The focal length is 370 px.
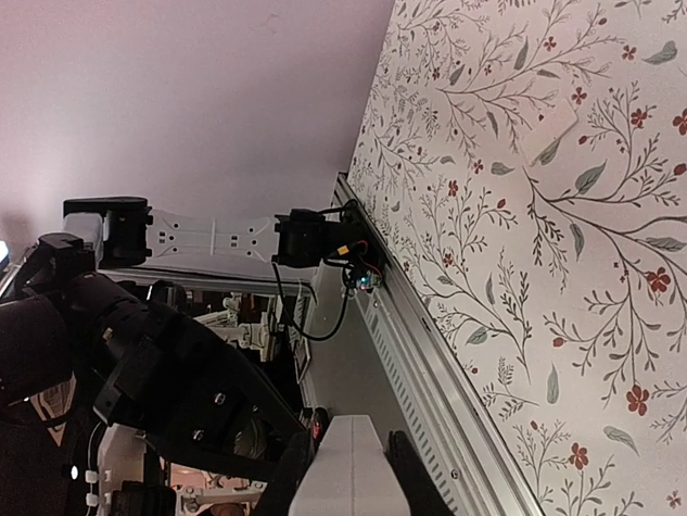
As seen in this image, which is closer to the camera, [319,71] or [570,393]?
[570,393]

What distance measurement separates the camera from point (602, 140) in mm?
204

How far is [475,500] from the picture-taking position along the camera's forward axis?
286mm

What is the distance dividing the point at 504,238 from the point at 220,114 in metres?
0.569

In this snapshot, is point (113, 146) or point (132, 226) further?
point (113, 146)

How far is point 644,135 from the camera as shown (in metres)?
0.172

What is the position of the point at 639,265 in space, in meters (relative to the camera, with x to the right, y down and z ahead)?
(0.182, 0.005, 0.178)

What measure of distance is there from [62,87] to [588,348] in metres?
0.874

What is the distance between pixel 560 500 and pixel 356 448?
235 millimetres

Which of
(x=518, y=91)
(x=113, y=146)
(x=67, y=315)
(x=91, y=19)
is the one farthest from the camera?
(x=113, y=146)

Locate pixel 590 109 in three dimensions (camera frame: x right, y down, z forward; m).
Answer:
(0.179, -0.107, 0.212)

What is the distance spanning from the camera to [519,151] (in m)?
0.288

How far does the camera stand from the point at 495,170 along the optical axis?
0.319 meters

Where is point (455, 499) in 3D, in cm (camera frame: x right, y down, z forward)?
(11.5, 24.8, 31.5)

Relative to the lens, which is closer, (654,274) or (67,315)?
(654,274)

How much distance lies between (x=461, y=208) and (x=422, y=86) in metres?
0.201

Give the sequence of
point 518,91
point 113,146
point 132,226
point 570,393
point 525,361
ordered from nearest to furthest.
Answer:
1. point 570,393
2. point 525,361
3. point 518,91
4. point 132,226
5. point 113,146

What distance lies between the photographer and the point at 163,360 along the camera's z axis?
15.3 centimetres

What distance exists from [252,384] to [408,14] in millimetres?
580

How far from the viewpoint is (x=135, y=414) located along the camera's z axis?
0.467 feet

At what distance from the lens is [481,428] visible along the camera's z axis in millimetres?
303

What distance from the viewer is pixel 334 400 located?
69.1 cm

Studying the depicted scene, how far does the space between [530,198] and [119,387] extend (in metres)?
0.306
